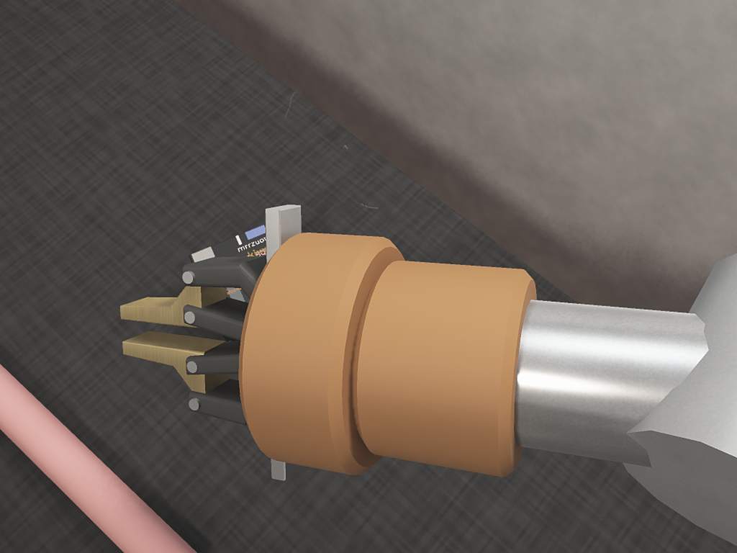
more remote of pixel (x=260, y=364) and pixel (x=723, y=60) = Pixel (x=723, y=60)
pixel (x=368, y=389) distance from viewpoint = 7.9 in
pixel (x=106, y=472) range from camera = 14.7 in
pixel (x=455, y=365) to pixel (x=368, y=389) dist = 1.1 in
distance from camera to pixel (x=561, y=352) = 7.6 in
